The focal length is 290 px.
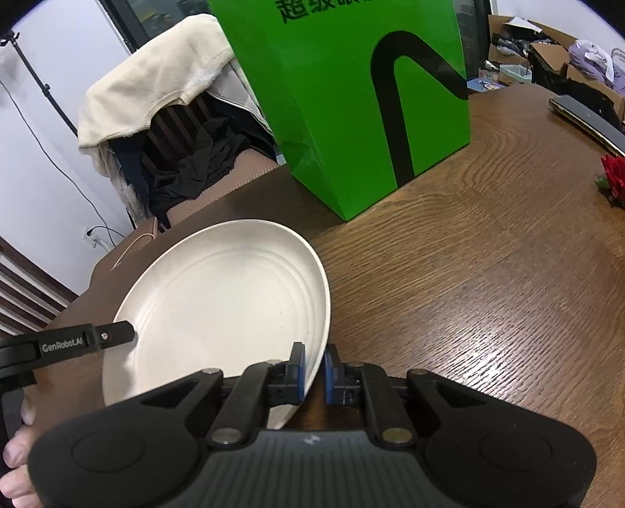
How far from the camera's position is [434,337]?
166 mm

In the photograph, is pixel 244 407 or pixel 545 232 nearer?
pixel 244 407

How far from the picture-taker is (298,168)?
25.6 cm

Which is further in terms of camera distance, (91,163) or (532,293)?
(91,163)

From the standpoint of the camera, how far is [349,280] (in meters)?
0.206

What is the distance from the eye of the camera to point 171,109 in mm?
743

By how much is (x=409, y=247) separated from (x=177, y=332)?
0.590 ft

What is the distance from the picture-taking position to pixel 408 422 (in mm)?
61

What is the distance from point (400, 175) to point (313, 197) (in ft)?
0.271

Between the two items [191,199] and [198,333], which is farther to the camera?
[191,199]

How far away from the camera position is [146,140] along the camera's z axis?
776mm

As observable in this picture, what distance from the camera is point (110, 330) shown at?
164 millimetres

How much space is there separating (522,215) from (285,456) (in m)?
0.239

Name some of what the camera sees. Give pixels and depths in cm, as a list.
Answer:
- green bag (363, 97): 16.8 cm

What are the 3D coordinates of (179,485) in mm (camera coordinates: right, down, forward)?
(-23, 36, 38)

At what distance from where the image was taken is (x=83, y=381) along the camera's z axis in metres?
0.238

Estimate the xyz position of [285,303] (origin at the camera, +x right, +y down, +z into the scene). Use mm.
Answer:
(-17, 13, 181)

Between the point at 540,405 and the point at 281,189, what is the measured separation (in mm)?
288
